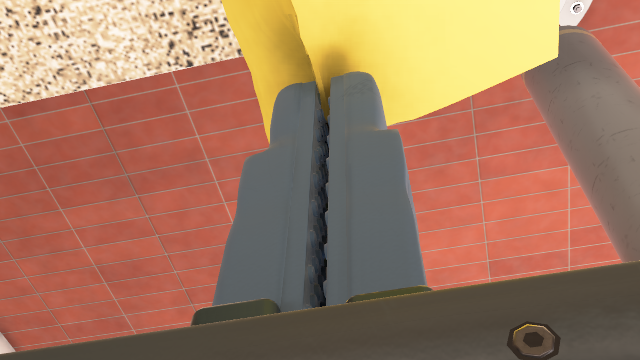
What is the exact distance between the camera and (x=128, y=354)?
69 mm

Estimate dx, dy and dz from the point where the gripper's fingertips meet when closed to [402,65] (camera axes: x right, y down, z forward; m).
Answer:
(0.018, -0.012, 0.004)

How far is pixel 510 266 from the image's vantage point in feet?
5.67

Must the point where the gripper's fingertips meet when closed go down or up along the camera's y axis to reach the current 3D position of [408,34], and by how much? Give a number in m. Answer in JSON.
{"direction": "up", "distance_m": 0.019}

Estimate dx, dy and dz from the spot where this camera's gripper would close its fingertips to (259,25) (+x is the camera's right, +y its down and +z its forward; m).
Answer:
(-0.017, -0.020, -0.008)

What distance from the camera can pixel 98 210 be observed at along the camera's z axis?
1647 mm

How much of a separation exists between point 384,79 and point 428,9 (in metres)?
0.02

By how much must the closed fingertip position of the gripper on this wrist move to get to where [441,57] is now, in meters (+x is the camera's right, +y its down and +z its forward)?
(0.029, -0.015, 0.008)

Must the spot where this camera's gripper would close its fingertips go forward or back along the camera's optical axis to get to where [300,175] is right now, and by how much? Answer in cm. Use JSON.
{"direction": "back", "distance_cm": 3.7}

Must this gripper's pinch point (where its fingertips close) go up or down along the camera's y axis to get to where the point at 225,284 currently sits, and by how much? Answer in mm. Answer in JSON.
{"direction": "down", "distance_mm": 33}

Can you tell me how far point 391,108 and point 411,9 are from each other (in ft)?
0.08

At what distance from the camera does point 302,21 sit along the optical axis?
131 mm

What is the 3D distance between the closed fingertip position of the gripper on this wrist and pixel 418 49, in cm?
2.8

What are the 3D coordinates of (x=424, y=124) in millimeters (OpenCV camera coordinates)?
(250, -133, 1469)

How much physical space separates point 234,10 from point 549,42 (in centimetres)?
9.4

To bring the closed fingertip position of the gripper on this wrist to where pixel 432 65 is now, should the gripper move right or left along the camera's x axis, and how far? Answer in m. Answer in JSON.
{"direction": "right", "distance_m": 0.026}

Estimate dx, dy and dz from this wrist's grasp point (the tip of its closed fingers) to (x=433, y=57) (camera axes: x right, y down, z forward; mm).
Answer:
(26, -15, 7)

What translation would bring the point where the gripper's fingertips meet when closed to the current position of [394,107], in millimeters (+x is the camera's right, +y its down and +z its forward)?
(16, -2, 8)

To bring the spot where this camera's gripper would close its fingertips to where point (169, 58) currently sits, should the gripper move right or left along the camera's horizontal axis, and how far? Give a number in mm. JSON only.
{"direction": "left", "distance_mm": 104}

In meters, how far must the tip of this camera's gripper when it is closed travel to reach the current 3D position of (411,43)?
0.03
